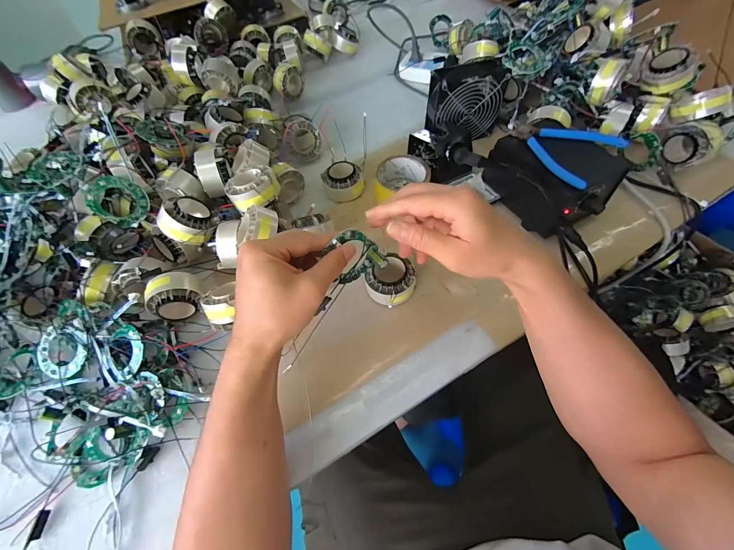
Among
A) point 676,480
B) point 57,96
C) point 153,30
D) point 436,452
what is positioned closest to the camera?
point 676,480

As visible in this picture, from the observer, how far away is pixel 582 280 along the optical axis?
1.375ft

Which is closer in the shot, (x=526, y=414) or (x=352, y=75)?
(x=526, y=414)

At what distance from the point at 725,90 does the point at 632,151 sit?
5.14 inches

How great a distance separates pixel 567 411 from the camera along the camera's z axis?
319 millimetres

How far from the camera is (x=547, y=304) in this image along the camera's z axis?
0.281 m

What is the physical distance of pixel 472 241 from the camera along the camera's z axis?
0.265 m

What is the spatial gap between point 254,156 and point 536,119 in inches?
17.50

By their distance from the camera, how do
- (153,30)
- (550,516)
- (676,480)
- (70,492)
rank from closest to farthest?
(676,480) < (70,492) < (550,516) < (153,30)

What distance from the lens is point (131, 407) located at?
0.334 m

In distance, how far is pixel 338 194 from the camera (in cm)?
50.1

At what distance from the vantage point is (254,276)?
24.6 cm

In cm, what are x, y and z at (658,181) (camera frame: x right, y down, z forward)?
(44.6, -14.3, 47.6)

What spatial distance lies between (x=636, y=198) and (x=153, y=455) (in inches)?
28.69

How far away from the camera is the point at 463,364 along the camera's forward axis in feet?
1.221

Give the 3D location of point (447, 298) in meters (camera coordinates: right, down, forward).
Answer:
(0.108, 0.032, 0.419)

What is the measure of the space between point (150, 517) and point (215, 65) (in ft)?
2.308

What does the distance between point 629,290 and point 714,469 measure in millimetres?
622

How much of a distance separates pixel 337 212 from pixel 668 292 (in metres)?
0.790

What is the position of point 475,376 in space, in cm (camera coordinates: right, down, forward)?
(18.7, 17.3, 53.3)

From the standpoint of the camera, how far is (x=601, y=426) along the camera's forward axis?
0.944ft

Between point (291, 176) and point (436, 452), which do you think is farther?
point (436, 452)

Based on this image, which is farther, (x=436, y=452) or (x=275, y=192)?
(x=436, y=452)
